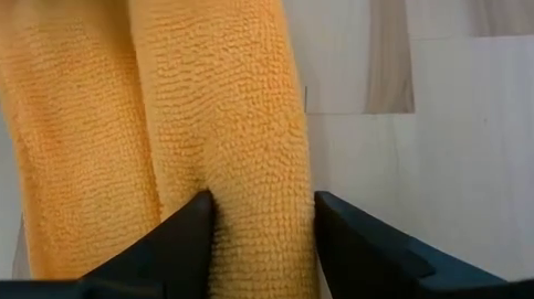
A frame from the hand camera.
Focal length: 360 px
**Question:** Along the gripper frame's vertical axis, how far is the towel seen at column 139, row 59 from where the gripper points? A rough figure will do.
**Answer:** up: 4 cm

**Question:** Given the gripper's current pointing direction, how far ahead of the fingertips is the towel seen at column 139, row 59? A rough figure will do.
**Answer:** approximately 3 cm

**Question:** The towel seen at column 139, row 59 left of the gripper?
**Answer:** yes

